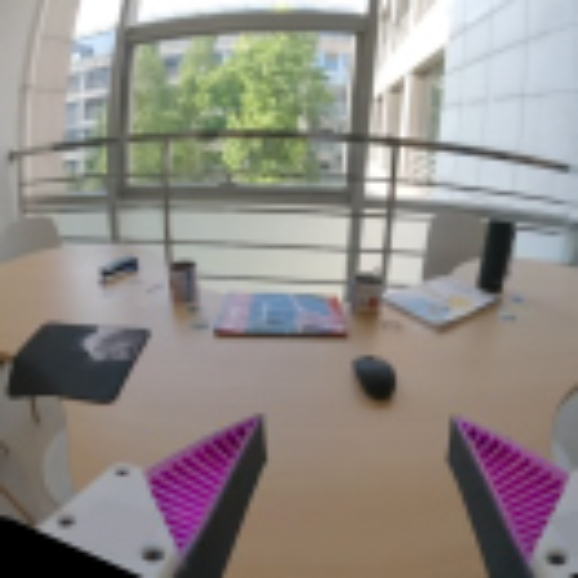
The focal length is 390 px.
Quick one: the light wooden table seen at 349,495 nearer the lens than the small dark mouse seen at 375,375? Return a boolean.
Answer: True
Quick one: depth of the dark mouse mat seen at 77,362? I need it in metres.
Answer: 0.663 m.
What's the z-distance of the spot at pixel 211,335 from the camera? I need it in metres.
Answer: 0.784 m.
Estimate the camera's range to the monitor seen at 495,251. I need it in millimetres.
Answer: 968 mm.
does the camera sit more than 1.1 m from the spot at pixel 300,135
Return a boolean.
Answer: True
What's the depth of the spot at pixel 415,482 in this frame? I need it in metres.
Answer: 0.430 m.
